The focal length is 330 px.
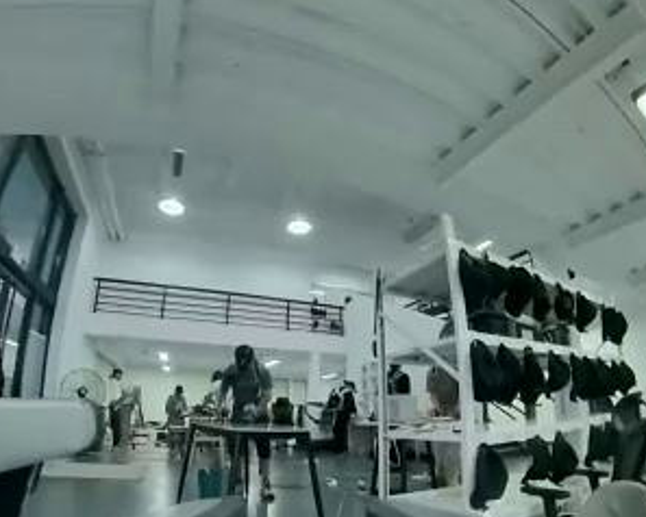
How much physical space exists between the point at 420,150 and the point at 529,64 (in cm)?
95.9

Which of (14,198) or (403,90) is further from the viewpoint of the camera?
(14,198)

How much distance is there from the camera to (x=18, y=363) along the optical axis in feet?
12.55

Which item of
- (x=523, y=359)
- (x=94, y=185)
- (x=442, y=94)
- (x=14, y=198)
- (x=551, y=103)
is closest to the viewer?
(x=523, y=359)

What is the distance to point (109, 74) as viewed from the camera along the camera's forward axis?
1685mm

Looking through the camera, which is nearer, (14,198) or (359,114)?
(359,114)

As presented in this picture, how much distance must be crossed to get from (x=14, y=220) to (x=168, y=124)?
4088 millimetres

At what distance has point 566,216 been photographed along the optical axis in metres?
3.07

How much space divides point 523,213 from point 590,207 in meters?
0.72

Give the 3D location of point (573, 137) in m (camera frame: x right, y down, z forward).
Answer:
(1.837, -0.968, 2.176)

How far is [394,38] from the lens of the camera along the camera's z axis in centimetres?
170.3

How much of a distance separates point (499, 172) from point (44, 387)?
292.86 inches

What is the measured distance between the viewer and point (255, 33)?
1.66 metres

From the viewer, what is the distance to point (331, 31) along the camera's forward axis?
167.4 centimetres

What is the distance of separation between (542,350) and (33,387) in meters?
6.99

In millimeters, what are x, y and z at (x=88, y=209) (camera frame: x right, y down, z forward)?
(-4830, -1226, 6042)

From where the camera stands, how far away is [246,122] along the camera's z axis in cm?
206.4

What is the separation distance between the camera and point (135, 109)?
182.3cm

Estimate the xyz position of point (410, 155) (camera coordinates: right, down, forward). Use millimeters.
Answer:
(661, -800, 2534)

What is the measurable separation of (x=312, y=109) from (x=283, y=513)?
3167 mm

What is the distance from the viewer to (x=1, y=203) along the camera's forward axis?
338.4cm

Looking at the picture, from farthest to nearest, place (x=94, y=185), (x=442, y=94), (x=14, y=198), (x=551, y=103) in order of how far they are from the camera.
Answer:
(x=94, y=185), (x=14, y=198), (x=442, y=94), (x=551, y=103)
